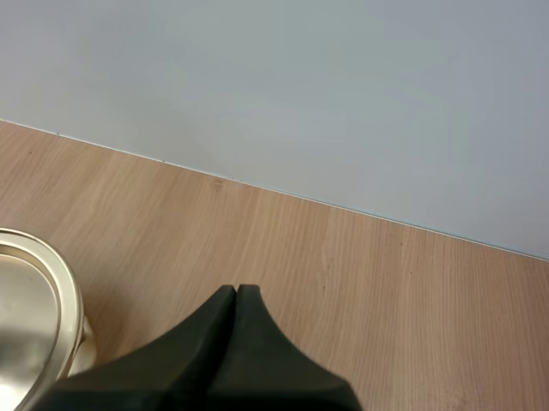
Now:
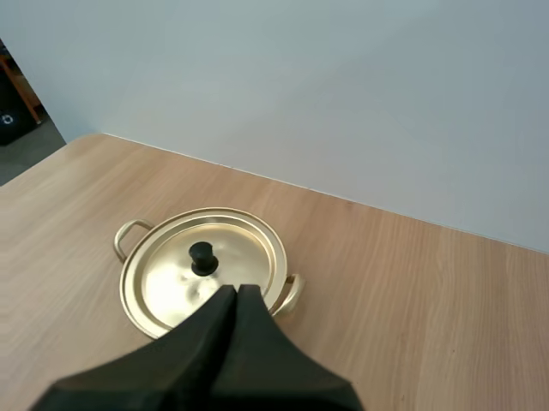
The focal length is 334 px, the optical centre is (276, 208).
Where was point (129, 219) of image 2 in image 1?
out of view
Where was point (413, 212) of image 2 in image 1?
[296, 191]
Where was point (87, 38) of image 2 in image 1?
out of view
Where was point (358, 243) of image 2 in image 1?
[223, 241]
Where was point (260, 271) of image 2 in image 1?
[38, 336]
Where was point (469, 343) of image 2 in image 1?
[349, 374]
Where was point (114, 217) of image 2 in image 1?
out of view
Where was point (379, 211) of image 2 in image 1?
[255, 189]
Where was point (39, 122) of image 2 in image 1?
out of view
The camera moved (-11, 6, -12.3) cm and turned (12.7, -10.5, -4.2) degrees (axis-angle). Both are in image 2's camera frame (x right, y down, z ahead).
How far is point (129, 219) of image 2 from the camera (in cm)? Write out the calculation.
In image 1: out of view, so can't triangulate
Estimated depth ~ 50.3 cm
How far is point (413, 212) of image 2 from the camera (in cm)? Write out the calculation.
In image 1: (296, 191)
Lens distortion: small
Corrected for the turn = (296, 191) rotated by (-12.7, 10.5, 4.2) degrees = (358, 270)
Disparity in y = 270 - 212 = 58 px
Pixels from centre = 270 - 208 = 62 px
Depth = (focal length * move down - pixels from centre * move ahead) / disparity = (334 * 6 - 62 * (-12.3)) / 58 = (2004 - (-762.6)) / 58 = 2766.6 / 58 = 47.7 cm
